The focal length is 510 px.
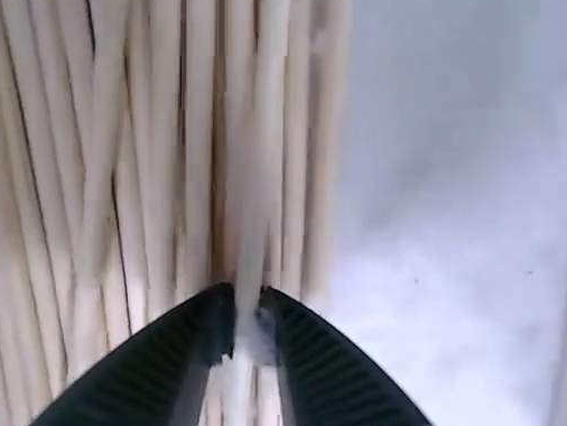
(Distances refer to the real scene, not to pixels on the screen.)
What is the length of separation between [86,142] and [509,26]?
0.109 meters

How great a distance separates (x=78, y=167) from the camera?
120mm

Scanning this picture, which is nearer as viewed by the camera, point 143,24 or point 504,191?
point 143,24

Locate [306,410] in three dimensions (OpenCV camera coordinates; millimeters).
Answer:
(4, 34, 88)

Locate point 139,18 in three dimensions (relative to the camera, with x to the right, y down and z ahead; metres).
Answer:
(-0.031, -0.043, 0.110)

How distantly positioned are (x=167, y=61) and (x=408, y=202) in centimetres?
7.8

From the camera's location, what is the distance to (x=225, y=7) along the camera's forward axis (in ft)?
0.365

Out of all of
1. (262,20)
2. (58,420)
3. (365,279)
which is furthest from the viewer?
(365,279)

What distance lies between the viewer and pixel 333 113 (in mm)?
133

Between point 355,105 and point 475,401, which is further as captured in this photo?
point 475,401

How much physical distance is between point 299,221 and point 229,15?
0.183 ft

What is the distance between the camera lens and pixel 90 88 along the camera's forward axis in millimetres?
114

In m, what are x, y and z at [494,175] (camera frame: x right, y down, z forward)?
(0.060, -0.011, 0.151)

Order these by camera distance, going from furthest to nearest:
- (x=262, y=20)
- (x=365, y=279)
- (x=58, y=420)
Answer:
(x=365, y=279) → (x=262, y=20) → (x=58, y=420)

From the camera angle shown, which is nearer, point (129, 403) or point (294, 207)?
point (129, 403)

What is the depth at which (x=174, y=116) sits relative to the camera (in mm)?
117

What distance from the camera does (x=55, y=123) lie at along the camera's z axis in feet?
0.376

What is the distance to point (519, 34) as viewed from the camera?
13.6 cm

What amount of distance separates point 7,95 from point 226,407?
0.324 ft

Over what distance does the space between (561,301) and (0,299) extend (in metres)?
0.171

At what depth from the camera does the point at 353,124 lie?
0.137 meters

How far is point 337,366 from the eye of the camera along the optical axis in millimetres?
99

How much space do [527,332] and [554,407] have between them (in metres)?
0.039
